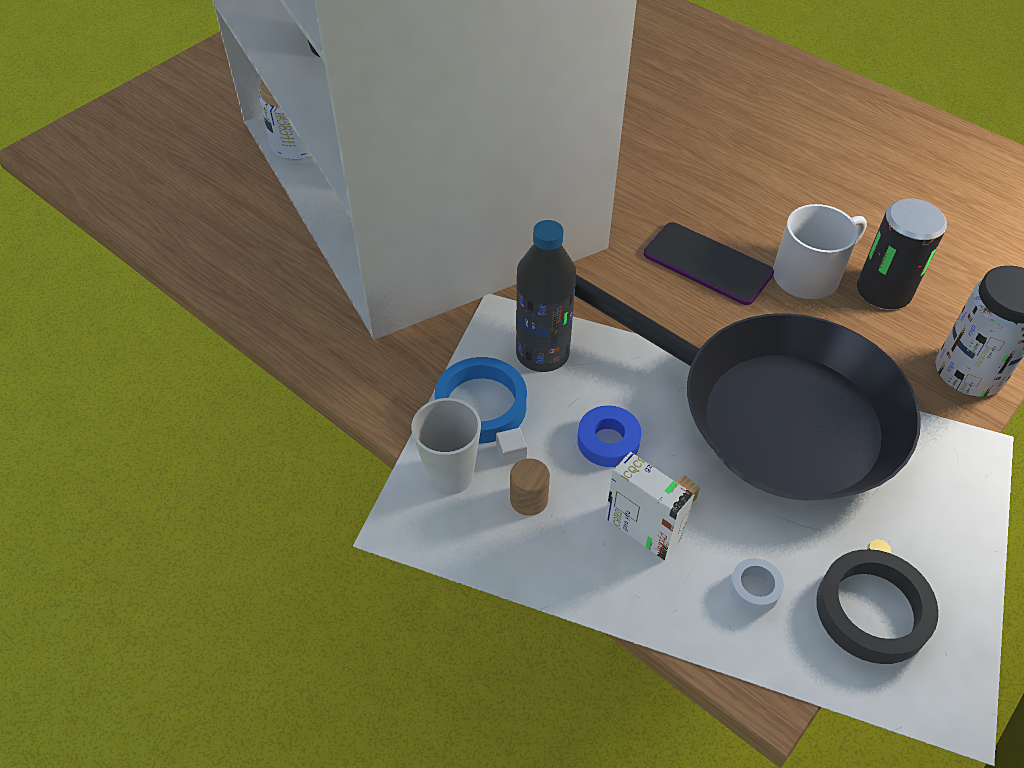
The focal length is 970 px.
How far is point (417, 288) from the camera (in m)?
1.088
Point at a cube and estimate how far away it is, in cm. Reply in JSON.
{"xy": [511, 446], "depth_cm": 99.2}
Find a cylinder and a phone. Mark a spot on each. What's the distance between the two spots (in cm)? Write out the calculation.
Cylinder: at (529, 486), depth: about 93.7 cm
Phone: at (709, 263), depth: about 118.2 cm
Offset in the image plane: about 33.4 cm
Depth offset = 118.2 - 93.7 = 24.5 cm
Straight-line distance = sqrt(offset in the image plane^2 + depth offset^2) = sqrt(33.4^2 + 24.5^2) = 41.4 cm
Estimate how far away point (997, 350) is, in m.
1.002
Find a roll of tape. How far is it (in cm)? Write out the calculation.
Position in the image: (762, 572)
Opposite edges: (743, 609), (767, 562)
Span in the image = sqrt((767 - 743)^2 + (609 - 562)^2) = 53 px
Physical span: about 5.2 cm
Depth = focal length * physical span / span in the image = 970 * 5.2 / 53 = 95.2 cm
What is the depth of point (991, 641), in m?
0.893
